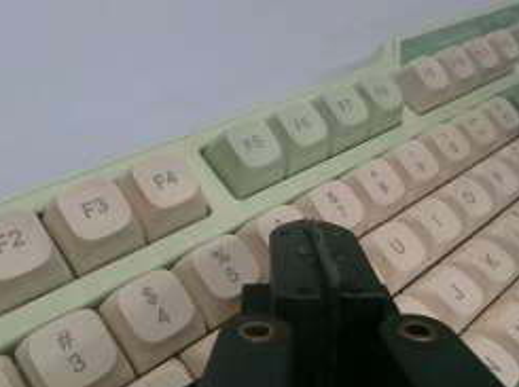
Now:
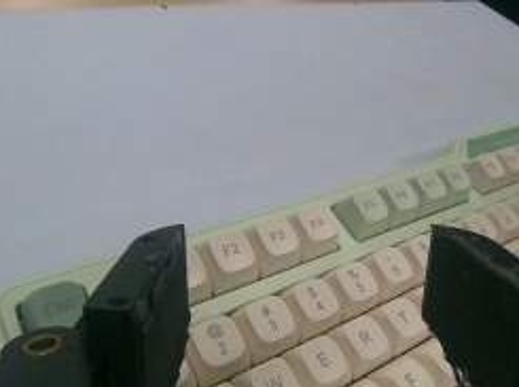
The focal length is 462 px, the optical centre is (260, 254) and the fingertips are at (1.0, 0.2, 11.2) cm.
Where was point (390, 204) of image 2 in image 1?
[285, 139]
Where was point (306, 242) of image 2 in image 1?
[147, 211]
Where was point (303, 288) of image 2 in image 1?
[136, 290]
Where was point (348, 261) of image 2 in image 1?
[219, 233]
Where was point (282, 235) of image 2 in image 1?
[105, 206]
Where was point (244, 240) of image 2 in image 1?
[35, 221]
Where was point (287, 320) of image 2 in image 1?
[102, 349]
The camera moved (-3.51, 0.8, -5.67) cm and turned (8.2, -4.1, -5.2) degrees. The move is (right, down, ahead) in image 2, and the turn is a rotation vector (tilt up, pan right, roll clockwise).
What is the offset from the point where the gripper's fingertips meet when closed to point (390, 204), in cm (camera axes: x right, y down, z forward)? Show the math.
Match in image 1: (285, 139)
Lens distortion: small
With the camera's turn undone = (285, 139) rotated by (-8.2, 4.1, 5.2) degrees = (325, 211)
Shift in x = 325 − 390 = -65 px
Pixels from centre = 325 − 260 = 65 px
Depth = (focal length × move right − pixels from centre × move ahead) ÷ shift = (462 × (-3.51) − 65 × (-5.67)) ÷ (-65) = (-1621.62 − (-368.55)) ÷ (-65) = -1253.07 ÷ (-65) = 19.3 cm
Right of the camera = (x − centre x) × depth ÷ focal length = (390 − 260) × 19.3 ÷ 462 = 5.4 cm
Down from the camera = (y − centre y) × depth ÷ focal length = (204 − 254) × 19.3 ÷ 462 = -2.1 cm
From the fingertips = (right, down, depth) − fingertips = (5.4, -2.1, 19.3) − (1.0, 0.2, 11.2) = (4.4, -2.3, 8.1) cm
Is that point where the fingertips would close? no
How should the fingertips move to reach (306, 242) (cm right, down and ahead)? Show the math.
Match in image 1: (147, 211)
Lens distortion: small
With the camera's turn undone = (147, 211) rotated by (-8.2, 4.1, 5.2) degrees = (183, 269)
Shift in x = 183 − 306 = -123 px
Pixels from centre = 183 − 260 = -77 px
Depth = (focal length × move right − pixels from centre × move ahead) ÷ shift = (462 × (-3.51) − (-77) × (-5.67)) ÷ (-123) = (-1621.62 − 436.59) ÷ (-123) = -2058.21 ÷ (-123) = 16.7 cm
Right of the camera = (x − centre x) × depth ÷ focal length = (306 − 260) × 16.7 ÷ 462 = 1.7 cm
Down from the camera = (y − centre y) × depth ÷ focal length = (242 − 254) × 16.7 ÷ 462 = -0.4 cm
From the fingertips = (right, down, depth) − fingertips = (1.7, -0.4, 16.7) − (1.0, 0.2, 11.2) = (0.7, -0.6, 5.5) cm
Is that point where the fingertips would close? no
